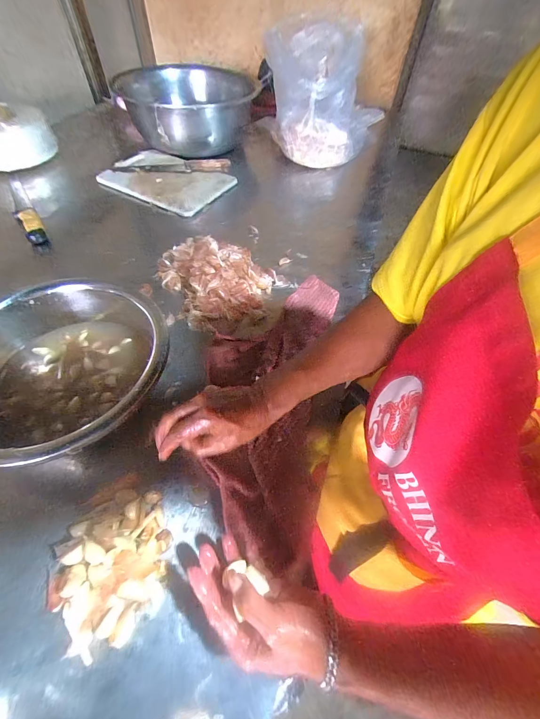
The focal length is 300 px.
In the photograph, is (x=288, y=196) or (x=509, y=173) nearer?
(x=509, y=173)

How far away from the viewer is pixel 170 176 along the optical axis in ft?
2.87

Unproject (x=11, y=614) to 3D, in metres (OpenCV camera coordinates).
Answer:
(-0.279, 0.276, 0.324)

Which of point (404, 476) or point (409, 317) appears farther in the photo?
point (409, 317)

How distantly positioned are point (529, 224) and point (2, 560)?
0.59 metres

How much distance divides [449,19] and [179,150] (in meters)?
2.01

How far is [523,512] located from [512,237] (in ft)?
0.56

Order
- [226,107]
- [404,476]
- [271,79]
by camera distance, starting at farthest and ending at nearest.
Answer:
1. [271,79]
2. [226,107]
3. [404,476]

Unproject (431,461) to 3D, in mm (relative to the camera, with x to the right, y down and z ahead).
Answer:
(128, 81, 239)

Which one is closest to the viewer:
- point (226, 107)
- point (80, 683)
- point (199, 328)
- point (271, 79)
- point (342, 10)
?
point (80, 683)

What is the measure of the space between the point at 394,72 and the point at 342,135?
0.65 m

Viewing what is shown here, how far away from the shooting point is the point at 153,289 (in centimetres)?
61.6

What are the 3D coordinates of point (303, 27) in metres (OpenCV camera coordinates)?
(0.108, -1.079, 0.974)

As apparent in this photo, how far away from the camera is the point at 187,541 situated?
0.37 metres

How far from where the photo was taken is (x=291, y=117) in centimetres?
89.0

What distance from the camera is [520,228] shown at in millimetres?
184

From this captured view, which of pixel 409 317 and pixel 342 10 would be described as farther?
pixel 342 10

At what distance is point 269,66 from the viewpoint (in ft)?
3.34

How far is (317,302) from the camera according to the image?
61.1cm

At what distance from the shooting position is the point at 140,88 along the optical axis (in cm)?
104.6

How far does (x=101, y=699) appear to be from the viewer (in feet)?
0.95

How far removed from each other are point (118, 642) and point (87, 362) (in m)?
0.35

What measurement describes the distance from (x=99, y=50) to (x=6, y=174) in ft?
2.23
